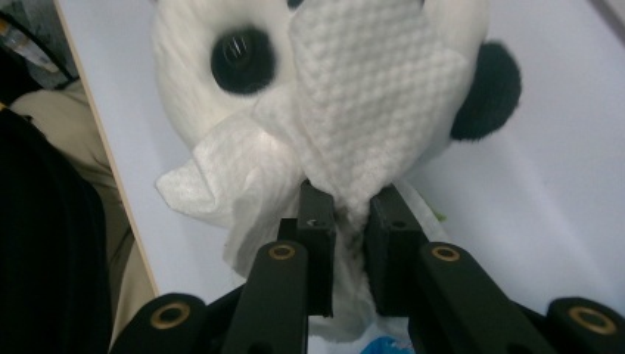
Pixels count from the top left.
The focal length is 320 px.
Between the surface at (463, 50) and the white wipe seen at (354, 111), the distance is 3.5 cm.
From where the picture was taken, the surface at (463, 50) is about 8.7 cm away.
A straight line from the surface at (333, 326) to the surface at (323, 235) would be 3.4 cm long.
The distance between the camera and the white wipe seen at (354, 111) comes out to 8.6 cm.
